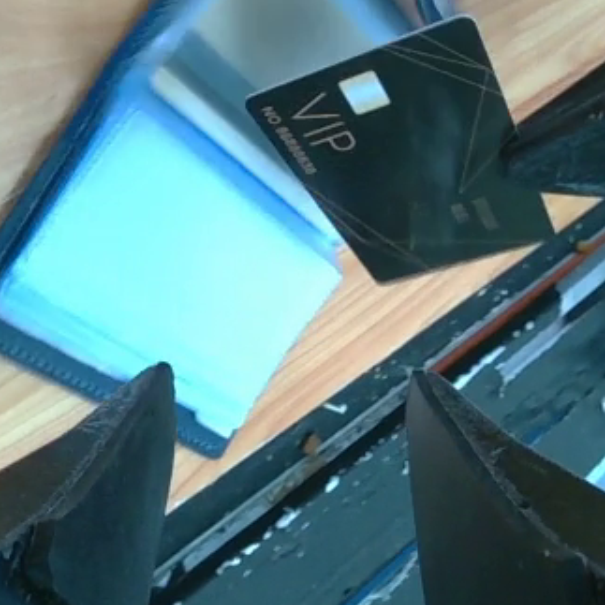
Prompt: How wide is the thin credit card where the fingers would close on it? Measure in inches.
Response: The thin credit card: about 2.0 inches.

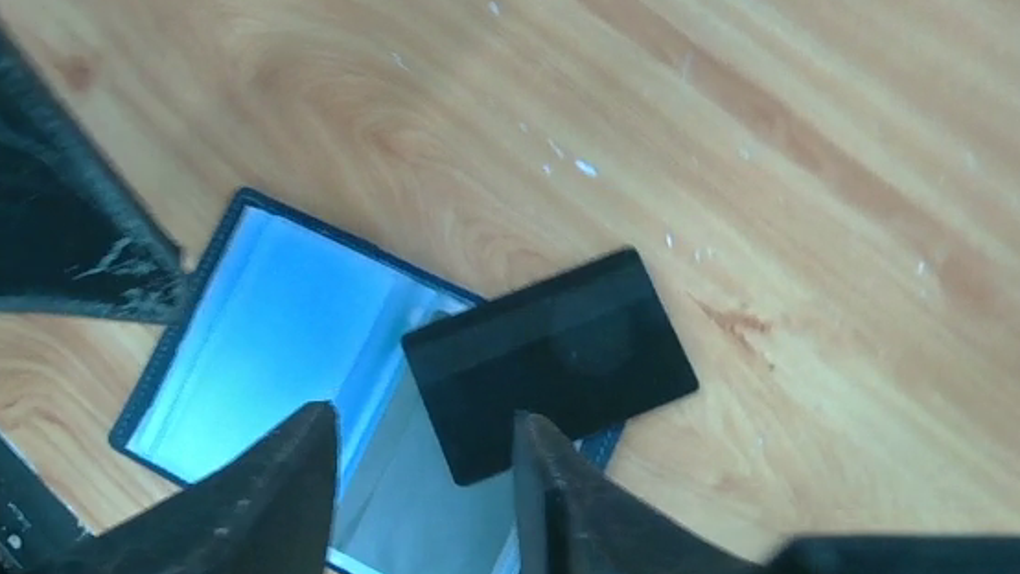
Prompt: How wide is the dark credit card where the fingers would close on it? Measure in inches.
Response: The dark credit card: about 2.0 inches.

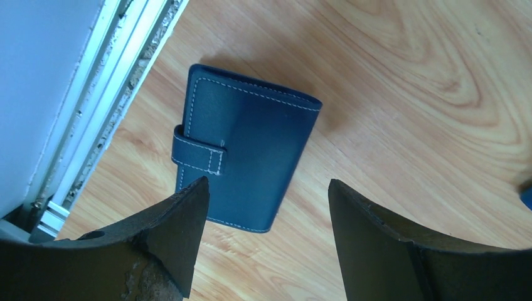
Prompt: How wide is the card holder where the fingers would close on it? Measure in inches.
Response: The card holder: about 3.0 inches.

